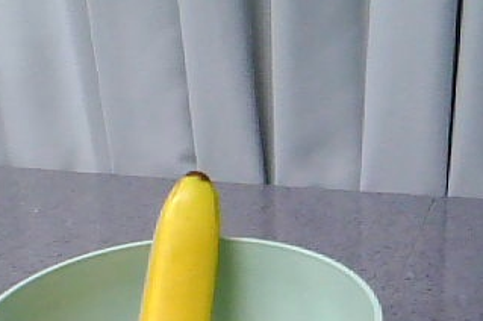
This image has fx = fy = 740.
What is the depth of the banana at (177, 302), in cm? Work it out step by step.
Real span ≈ 3.8 cm
Edge pixels: (143, 299), (211, 306)
Apparent span = √((211 - 143)² + (306 - 299)²) = 68 px
Depth = focal length × real span / apparent span = 740 × 3.8 / 68 = 41.4 cm
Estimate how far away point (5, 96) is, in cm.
94.7
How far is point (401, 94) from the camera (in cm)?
76.0
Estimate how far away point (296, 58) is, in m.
0.79
